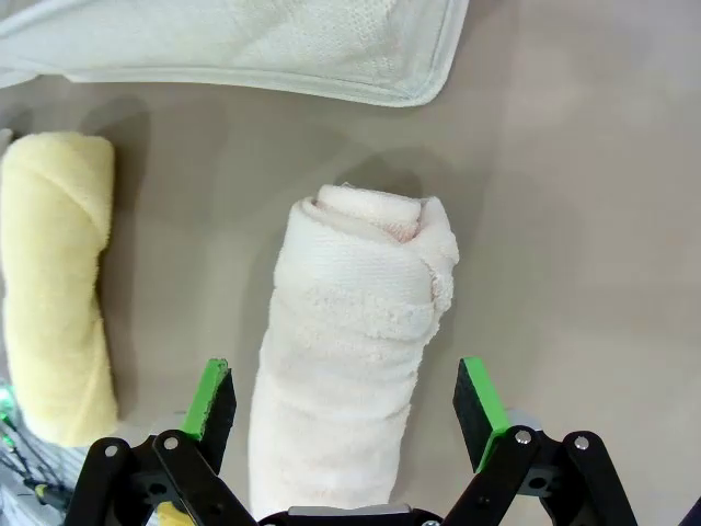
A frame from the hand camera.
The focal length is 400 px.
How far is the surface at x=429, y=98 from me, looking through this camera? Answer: 17.7 cm
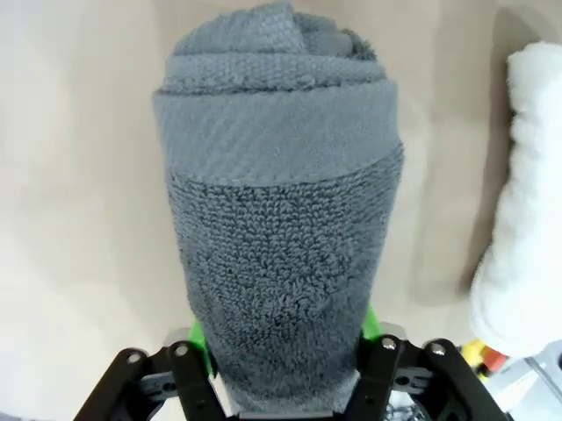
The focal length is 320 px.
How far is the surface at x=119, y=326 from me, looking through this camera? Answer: 17.3 cm
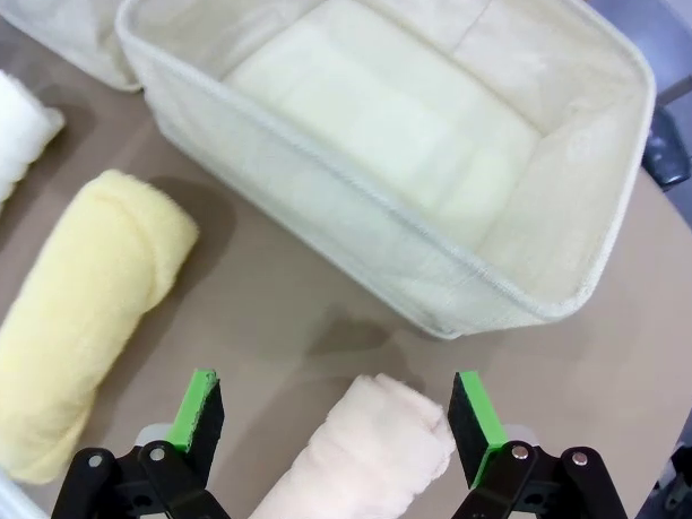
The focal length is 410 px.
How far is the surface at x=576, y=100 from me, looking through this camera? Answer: 26.1 cm
